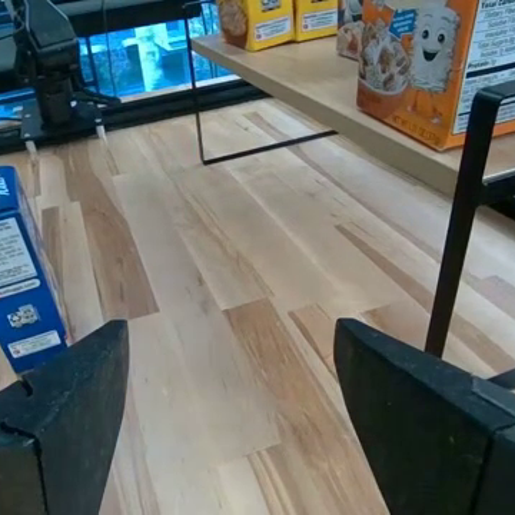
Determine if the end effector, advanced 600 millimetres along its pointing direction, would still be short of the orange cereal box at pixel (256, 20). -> no
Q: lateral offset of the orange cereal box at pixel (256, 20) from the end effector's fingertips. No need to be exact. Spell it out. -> forty-two millimetres right
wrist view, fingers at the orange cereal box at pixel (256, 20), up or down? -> up
